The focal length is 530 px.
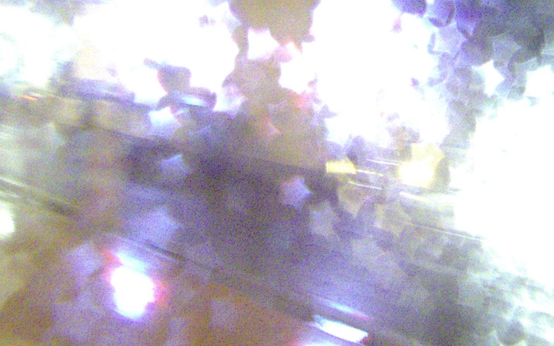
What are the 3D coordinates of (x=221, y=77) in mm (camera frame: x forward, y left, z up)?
(11424, 1150, 1942)

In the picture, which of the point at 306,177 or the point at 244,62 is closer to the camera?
the point at 306,177

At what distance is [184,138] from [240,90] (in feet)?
4.98

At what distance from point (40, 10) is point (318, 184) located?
1021cm

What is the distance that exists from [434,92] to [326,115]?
13.5 ft

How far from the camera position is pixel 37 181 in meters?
8.50

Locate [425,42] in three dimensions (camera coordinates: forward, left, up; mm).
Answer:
(12057, -3481, 2975)

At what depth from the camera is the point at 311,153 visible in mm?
9911

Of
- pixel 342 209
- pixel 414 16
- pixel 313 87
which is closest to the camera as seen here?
pixel 342 209

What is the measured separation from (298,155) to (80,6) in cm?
929

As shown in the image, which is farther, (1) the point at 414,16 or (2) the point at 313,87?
(1) the point at 414,16

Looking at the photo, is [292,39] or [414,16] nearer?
[292,39]

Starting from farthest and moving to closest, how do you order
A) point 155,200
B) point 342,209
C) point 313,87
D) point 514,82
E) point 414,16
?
point 514,82 > point 414,16 > point 313,87 > point 342,209 > point 155,200

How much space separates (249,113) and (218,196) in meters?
3.12

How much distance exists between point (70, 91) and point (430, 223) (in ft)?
29.5

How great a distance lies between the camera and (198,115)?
9937mm

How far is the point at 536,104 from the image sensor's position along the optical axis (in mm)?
18025

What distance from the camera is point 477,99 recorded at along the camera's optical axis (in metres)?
14.6

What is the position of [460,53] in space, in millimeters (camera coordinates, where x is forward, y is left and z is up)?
(13380, -4822, 3049)

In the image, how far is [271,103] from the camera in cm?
1032

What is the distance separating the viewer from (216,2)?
37.7 feet

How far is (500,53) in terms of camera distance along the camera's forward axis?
15048 mm

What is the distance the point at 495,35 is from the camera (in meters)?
14.6
